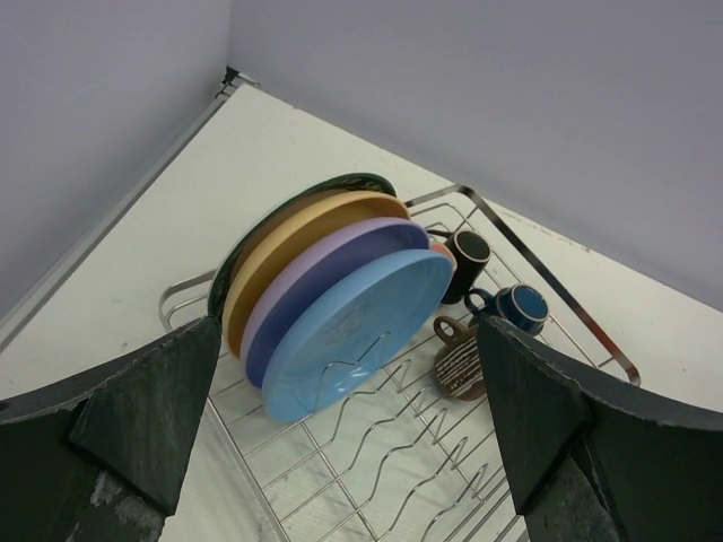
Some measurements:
- Estimate how far from the lens the surface at 262,373 is. A rough figure will do. Say it as you would aloud.
- three hundred forty-eight millimetres
- Estimate depth: the surface at 460,76. A rough figure will do. Say it as you would aloud.
- six hundred forty-three millimetres
- What's the camera depth reading for the surface at 259,33? A rough figure will do. Say it as you would aloud.
- six hundred sixty-four millimetres
- Under 39 millimetres from the camera, the surface at 84,512? Yes or no?
- no
- What's the distance from my viewpoint to the surface at 247,258? A rough figure will do. Say it as you would aloud.
- three hundred fifteen millimetres
- How far would I have to move to get from the surface at 262,373 to the surface at 322,445 in a straight line? A rough figure will do. Say it as you would aloud.
- one hundred nineteen millimetres
- Estimate the camera's range to the surface at 322,445. A rough figure will do. Say it as you would aloud.
- four hundred twenty-one millimetres
